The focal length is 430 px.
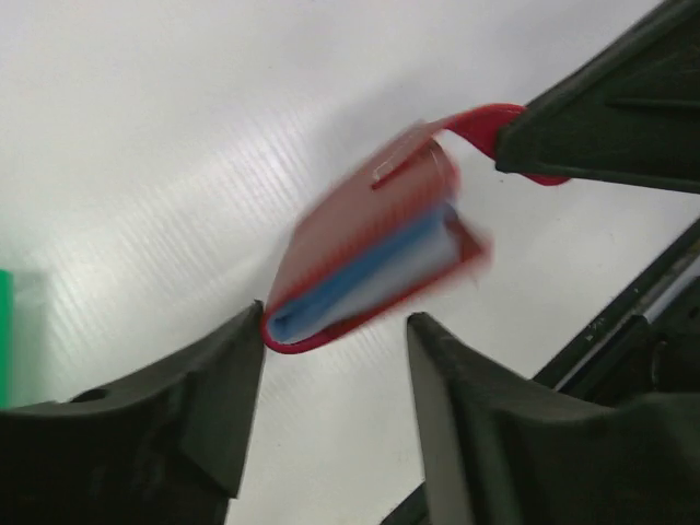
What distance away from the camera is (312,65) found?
25.8 centimetres

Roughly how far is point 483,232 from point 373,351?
11.5cm

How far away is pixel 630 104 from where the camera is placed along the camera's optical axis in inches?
5.01

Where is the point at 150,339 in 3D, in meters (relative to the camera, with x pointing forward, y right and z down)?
(0.218, -0.103, 0.037)

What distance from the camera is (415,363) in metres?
0.13

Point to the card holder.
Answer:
[368, 257]

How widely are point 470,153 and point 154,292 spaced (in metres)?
0.22

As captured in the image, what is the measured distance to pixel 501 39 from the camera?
314 millimetres

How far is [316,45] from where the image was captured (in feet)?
0.85

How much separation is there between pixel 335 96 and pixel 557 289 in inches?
8.42

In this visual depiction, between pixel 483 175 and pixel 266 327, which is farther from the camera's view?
pixel 483 175

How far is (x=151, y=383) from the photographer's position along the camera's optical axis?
0.276 ft

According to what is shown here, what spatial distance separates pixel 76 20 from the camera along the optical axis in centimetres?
21.3

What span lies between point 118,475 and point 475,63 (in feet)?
1.06

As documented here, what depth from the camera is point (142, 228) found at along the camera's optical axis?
0.22m

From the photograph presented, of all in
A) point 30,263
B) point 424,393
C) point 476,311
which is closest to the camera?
point 424,393

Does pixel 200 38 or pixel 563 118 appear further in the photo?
pixel 200 38

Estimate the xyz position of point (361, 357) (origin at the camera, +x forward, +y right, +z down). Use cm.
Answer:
(26.1, 0.5, 5.4)
